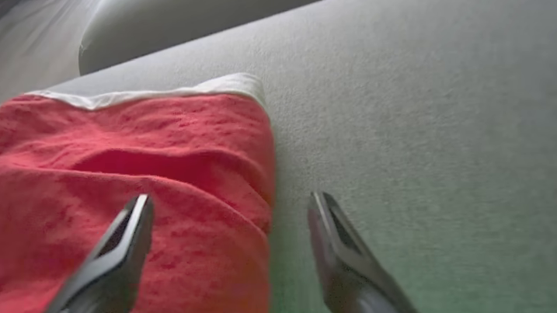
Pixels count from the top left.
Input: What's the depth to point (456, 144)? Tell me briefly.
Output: Roughly 176 millimetres.
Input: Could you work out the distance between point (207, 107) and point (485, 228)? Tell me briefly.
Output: Looks like 124 millimetres.
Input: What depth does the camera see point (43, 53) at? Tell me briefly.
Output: That's 1508 millimetres.
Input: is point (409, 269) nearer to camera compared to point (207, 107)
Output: Yes
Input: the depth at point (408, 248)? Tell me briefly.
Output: Its depth is about 152 millimetres.
